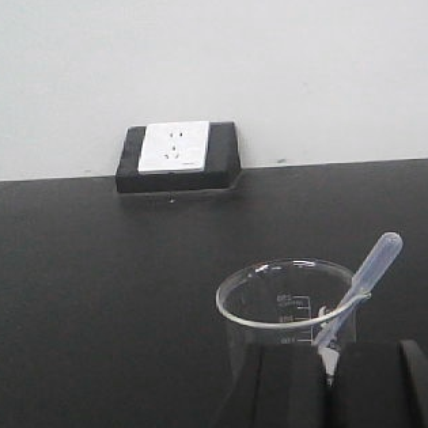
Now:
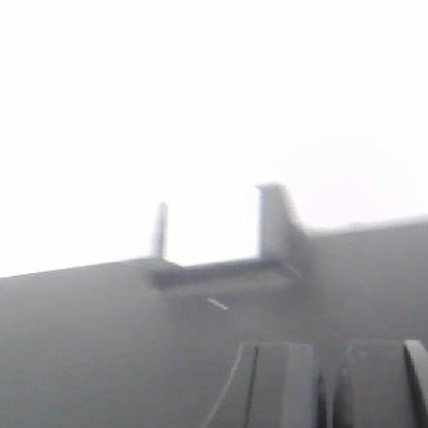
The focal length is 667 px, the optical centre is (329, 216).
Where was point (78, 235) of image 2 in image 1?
[53, 152]
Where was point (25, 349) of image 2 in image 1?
[8, 218]
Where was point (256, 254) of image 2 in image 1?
[202, 167]
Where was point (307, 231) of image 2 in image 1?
[246, 165]
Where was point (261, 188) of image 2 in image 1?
[212, 123]
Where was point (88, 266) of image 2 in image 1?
[59, 179]
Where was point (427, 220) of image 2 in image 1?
[341, 162]
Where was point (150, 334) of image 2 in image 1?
[114, 212]
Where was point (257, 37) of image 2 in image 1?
[222, 1]
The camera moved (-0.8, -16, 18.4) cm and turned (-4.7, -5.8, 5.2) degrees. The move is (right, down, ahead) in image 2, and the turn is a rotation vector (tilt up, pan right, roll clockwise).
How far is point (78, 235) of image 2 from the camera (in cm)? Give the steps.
Match in image 1: (53, 152)
Lens distortion: small
With the camera's turn undone = (53, 152) rotated by (4.7, 5.8, -5.2) degrees = (120, 121)
Parallax in y = 121 − 235 = -114 px
Pixels from centre = 121 − 216 = -95 px
Depth = (focal length × move down − pixels from centre × move ahead) / parallax = (667 × (-16) − (-95) × 18.4) / (-114) = (-10672 − (-1748)) / (-114) = -8924 / (-114) = 78.3 cm
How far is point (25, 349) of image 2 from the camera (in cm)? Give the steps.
Match in image 1: (8, 218)
Lens distortion: small
With the camera's turn undone = (8, 218) rotated by (4.7, 5.8, -5.2) degrees = (86, 189)
Parallax in y = 189 − 349 = -160 px
Pixels from centre = 189 − 216 = -27 px
Depth = (focal length × move down − pixels from centre × move ahead) / parallax = (667 × (-16) − (-27) × 18.4) / (-160) = (-10672 − (-496.8)) / (-160) = -10175.2 / (-160) = 63.6 cm
